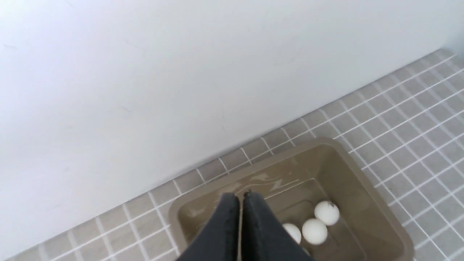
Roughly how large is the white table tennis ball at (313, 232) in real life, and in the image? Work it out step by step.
True size ≈ 3.8 cm
Endpoints: (306, 240), (323, 223)
Size in the image = √((323 − 306)² + (240 − 223)²) = 24 px
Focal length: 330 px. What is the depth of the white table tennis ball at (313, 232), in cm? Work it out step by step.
Depth = focal length × true size ÷ size in the image = 330 × 3.8 ÷ 24 = 52.2 cm
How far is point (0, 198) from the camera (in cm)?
40.8
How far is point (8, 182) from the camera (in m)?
0.391
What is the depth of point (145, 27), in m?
0.305
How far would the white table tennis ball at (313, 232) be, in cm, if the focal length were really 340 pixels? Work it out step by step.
Depth = focal length × true size ÷ size in the image = 340 × 3.8 ÷ 24 = 53.8 cm
